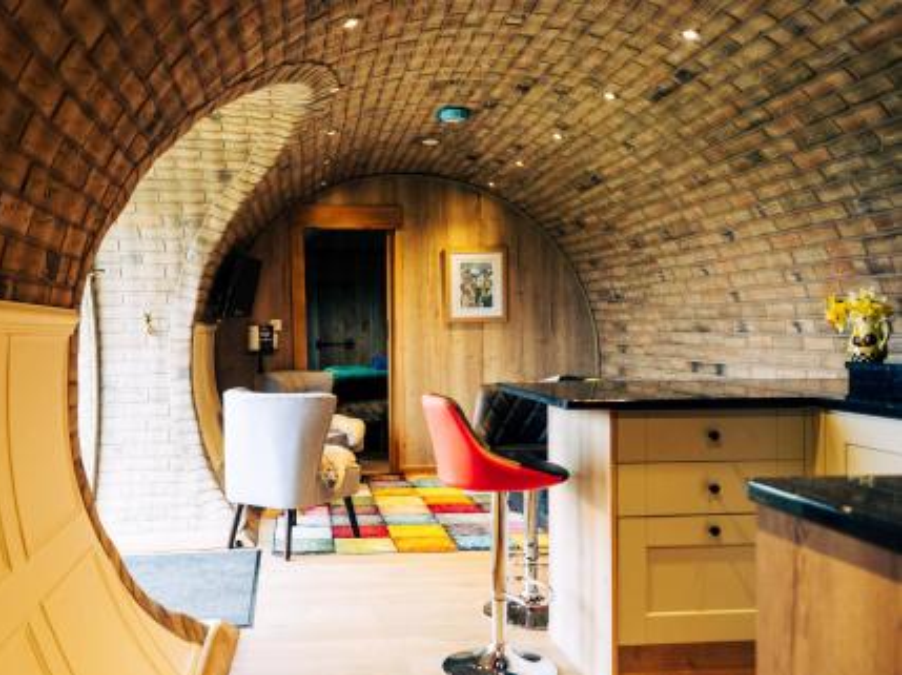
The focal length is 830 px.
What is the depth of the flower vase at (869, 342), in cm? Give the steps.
Edges: (869, 317), (869, 362)
Actual size ~ 16.2 cm
Apparent size = 362 - 317 = 45 px
Depth = focal length * actual size / apparent size = 830 * 16.2 / 45 = 298.8 cm
